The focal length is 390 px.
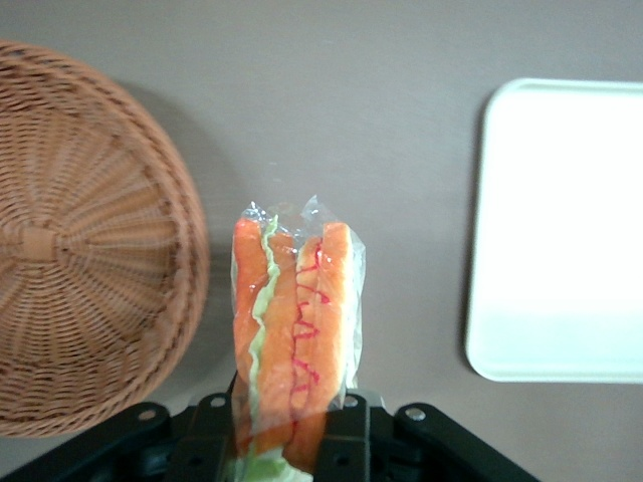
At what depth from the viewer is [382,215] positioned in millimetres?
345

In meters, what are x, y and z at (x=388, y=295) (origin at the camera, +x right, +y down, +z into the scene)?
(0.058, 0.045, 0.356)

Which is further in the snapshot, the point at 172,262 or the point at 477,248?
the point at 477,248

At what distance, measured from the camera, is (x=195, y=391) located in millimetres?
360

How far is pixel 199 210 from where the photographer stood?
28.1cm

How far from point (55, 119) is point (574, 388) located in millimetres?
517

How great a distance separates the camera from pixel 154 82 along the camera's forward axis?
12.64 inches

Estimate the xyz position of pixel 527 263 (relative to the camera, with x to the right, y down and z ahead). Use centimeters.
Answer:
(18.5, 1.6, 35.2)

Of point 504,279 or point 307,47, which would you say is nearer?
point 307,47

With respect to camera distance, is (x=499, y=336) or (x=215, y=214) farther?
(x=499, y=336)

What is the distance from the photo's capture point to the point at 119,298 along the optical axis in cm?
33.0

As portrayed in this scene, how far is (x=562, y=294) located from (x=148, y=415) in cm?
36.6

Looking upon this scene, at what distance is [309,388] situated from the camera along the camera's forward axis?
109 millimetres

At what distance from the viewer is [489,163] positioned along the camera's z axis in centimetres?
33.7

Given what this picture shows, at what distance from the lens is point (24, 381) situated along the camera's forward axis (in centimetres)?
32.9

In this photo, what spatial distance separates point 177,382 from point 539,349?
33.9 cm

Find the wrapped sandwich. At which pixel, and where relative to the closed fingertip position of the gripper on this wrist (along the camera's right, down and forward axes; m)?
[292, 331], offset (0.002, -0.026, -0.042)

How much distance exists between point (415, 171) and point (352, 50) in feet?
0.37
